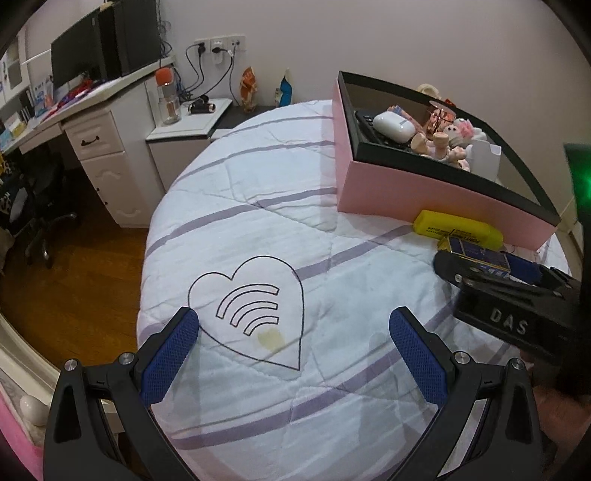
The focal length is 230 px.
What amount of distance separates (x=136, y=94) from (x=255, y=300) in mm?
979

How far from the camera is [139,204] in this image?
87.2 centimetres

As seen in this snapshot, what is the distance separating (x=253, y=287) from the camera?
126mm

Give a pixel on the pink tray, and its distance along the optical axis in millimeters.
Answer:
(410, 187), 145 millimeters

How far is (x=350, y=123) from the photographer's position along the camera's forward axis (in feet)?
0.52

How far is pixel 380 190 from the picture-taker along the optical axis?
15.2cm

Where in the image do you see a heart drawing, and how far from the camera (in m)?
(252, 311), 0.117 m

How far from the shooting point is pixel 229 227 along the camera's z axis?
149mm

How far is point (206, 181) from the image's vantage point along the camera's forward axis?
0.18m

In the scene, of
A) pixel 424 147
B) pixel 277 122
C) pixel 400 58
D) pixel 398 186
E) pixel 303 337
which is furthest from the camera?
pixel 400 58

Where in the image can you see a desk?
(72,119)

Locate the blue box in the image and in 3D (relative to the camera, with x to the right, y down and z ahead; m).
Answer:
(477, 254), at (0.143, 0.011, 0.140)

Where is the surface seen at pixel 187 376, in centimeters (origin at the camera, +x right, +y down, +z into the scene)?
(-5.5, 6.9, 9.3)

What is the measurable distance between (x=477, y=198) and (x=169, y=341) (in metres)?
0.22

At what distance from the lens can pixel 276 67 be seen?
0.87 metres

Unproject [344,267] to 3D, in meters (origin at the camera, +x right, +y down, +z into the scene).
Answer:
(0.030, 0.016, 0.140)

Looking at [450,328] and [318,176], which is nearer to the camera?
[450,328]

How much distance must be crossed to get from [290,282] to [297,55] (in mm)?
1112

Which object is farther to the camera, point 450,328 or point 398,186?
point 398,186

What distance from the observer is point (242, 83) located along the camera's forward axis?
837 mm

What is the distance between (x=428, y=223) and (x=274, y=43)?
3.579 ft

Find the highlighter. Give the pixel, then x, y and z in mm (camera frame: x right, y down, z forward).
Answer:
[457,230], at (129, -8, 151)
